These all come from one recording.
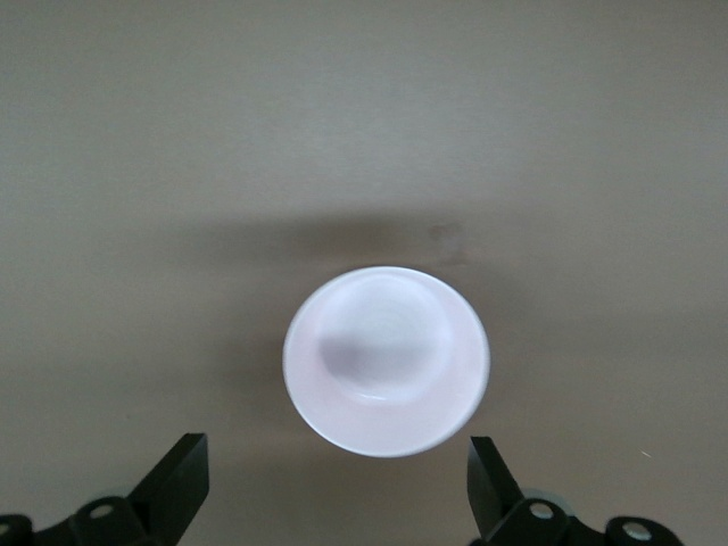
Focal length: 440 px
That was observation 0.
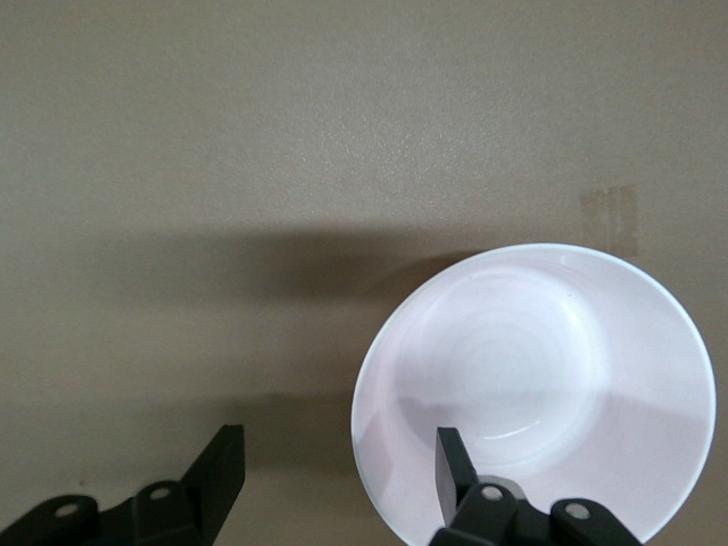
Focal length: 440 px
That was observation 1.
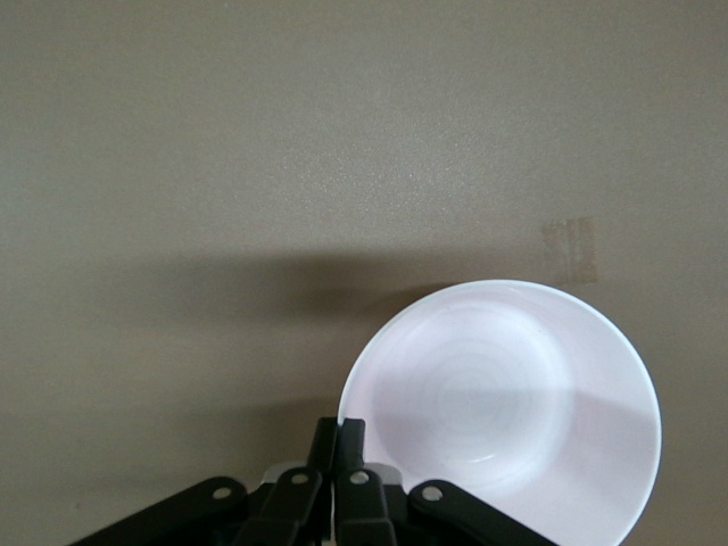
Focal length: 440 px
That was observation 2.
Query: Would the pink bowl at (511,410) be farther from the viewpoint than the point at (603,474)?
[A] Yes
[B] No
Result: [A] Yes
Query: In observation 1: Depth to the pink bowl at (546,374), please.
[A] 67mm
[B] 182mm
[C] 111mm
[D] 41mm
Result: [B] 182mm
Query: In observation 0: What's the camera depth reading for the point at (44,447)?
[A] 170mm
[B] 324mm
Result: [B] 324mm
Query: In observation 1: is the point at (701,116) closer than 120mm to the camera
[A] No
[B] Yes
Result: [A] No
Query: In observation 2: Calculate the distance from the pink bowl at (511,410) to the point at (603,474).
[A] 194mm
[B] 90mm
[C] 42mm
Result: [C] 42mm
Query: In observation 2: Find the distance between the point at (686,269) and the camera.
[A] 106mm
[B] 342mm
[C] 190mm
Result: [C] 190mm
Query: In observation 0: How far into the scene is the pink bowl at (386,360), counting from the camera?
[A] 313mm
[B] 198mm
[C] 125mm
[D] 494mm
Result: [A] 313mm
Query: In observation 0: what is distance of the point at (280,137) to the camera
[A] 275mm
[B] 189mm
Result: [A] 275mm
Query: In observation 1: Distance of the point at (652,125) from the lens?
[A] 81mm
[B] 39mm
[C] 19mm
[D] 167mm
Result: [D] 167mm
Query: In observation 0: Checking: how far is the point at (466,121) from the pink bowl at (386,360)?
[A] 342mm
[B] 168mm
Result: [B] 168mm
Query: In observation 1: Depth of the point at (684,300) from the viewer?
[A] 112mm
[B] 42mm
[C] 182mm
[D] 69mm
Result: [C] 182mm
